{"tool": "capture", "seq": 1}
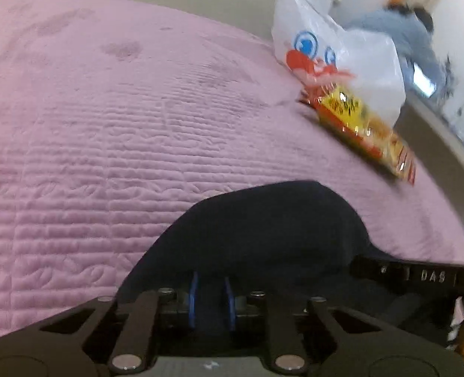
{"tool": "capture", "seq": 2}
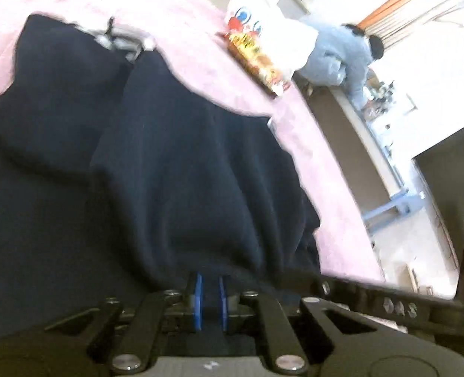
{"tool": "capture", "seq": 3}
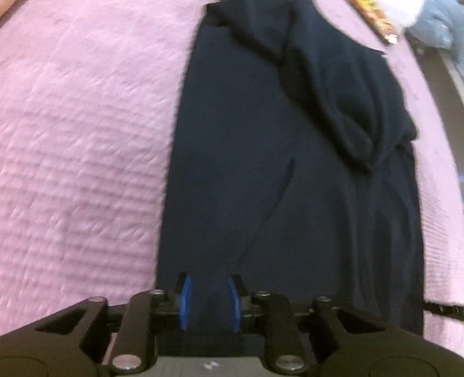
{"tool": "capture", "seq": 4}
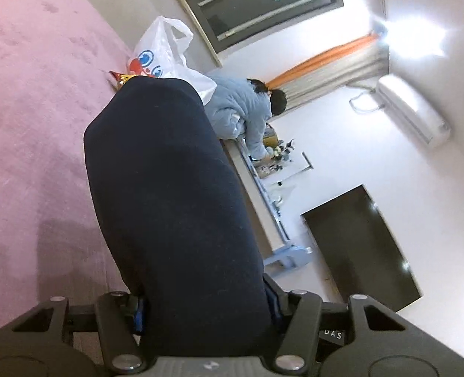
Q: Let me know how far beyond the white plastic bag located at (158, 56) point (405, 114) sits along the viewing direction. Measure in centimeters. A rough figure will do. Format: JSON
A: {"value_cm": 123}
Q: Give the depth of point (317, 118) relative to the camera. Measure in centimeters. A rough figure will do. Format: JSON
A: {"value_cm": 253}
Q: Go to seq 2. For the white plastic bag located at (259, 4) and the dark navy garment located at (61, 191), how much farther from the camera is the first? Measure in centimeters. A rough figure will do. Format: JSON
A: {"value_cm": 71}
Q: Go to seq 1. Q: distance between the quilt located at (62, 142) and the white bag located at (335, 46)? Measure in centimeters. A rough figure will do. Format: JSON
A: {"value_cm": 71}
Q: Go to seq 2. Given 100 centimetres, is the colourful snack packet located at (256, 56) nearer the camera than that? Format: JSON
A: {"value": true}
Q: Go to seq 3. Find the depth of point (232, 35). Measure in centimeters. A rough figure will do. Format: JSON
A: {"value_cm": 32}
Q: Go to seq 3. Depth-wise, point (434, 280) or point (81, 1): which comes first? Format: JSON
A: {"value": "point (81, 1)"}
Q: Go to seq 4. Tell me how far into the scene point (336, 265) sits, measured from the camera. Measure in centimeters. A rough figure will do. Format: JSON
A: {"value_cm": 187}
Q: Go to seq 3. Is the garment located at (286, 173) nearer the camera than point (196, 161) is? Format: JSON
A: {"value": false}
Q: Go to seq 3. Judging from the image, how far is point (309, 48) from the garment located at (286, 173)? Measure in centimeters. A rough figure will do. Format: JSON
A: {"value_cm": 20}
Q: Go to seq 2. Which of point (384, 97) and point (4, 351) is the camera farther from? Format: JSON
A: {"value": "point (384, 97)"}
